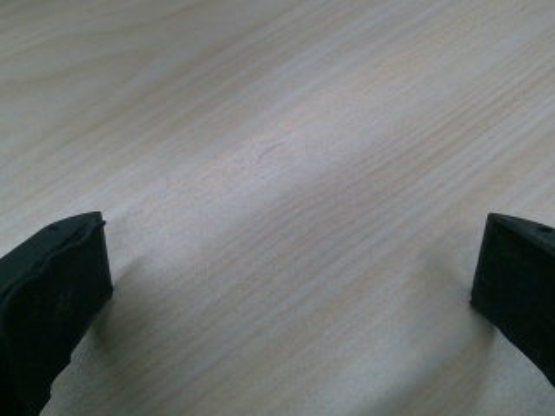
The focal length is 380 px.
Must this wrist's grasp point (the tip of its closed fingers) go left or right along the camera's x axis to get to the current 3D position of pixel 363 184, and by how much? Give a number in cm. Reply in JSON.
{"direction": "right", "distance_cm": 2.2}

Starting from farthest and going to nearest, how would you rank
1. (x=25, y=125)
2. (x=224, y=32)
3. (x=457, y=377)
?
1. (x=224, y=32)
2. (x=25, y=125)
3. (x=457, y=377)

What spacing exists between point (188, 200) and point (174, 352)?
4.2 centimetres

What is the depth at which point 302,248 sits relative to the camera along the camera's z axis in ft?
0.340

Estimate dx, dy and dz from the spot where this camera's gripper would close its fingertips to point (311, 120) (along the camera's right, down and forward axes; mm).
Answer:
(8, -36, 9)

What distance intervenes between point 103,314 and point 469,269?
97mm

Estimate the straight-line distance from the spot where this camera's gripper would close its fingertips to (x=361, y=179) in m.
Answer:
0.027

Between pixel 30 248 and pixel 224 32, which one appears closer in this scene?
pixel 30 248

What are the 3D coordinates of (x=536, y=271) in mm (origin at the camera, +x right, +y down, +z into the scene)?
(49, 12, 73)

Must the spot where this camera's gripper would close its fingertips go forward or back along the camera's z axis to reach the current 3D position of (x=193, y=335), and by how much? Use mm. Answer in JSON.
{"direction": "back", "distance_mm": 21}

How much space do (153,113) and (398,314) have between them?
0.312ft

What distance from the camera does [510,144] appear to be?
12.2 centimetres

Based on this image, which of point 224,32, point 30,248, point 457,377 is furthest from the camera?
point 224,32

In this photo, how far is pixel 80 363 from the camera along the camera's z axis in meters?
0.088

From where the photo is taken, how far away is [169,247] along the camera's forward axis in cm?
10.2

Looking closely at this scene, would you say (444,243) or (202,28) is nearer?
(444,243)

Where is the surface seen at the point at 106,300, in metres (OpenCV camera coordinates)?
(-0.042, 0.023, 0.091)

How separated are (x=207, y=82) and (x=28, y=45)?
69 millimetres

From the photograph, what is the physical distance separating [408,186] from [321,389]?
6.2 cm

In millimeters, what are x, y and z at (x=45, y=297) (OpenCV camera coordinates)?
(-39, 15, 62)

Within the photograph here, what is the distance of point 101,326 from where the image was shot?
9.2 cm

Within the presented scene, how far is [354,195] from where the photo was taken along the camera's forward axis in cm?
11.2

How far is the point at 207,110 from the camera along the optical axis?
0.123 metres

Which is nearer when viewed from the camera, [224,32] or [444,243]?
[444,243]

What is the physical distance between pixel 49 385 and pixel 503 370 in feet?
0.324

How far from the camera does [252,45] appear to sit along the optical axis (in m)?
0.136

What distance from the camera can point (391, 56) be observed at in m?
0.136
